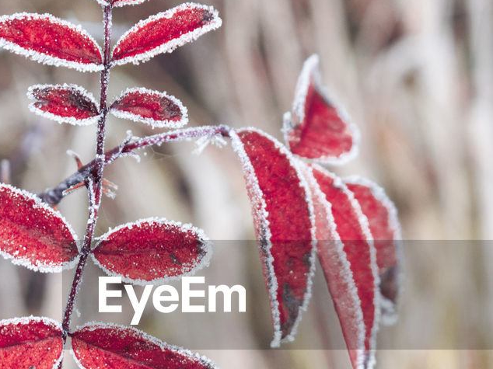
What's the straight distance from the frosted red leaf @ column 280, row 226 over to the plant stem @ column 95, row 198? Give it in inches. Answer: About 0.9 inches
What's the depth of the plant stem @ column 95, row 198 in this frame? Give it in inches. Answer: About 4.5 inches
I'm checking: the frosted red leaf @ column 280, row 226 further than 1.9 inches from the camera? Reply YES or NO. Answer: YES
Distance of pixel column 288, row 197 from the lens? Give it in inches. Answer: About 4.2 inches
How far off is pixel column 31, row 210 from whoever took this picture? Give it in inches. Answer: About 4.4 inches
